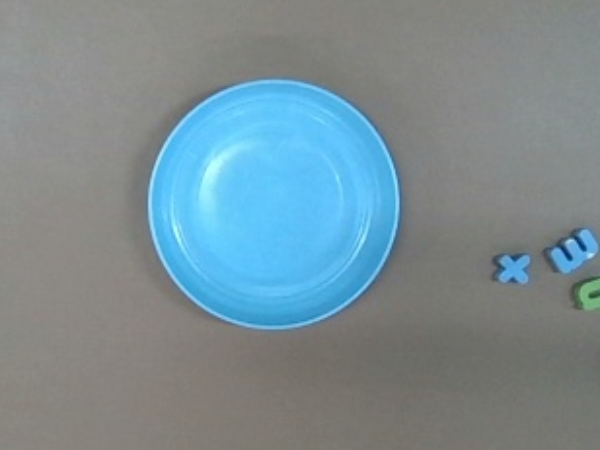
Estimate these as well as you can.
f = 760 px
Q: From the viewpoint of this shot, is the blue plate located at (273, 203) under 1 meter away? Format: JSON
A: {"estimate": true}
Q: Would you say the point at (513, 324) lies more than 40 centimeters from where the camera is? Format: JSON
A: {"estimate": true}
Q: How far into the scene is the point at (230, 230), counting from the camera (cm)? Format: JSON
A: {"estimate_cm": 62.2}
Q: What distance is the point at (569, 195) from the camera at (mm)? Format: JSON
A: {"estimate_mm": 665}
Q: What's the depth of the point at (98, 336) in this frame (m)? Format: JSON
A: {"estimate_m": 0.623}
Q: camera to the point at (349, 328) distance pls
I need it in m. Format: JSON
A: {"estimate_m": 0.651}
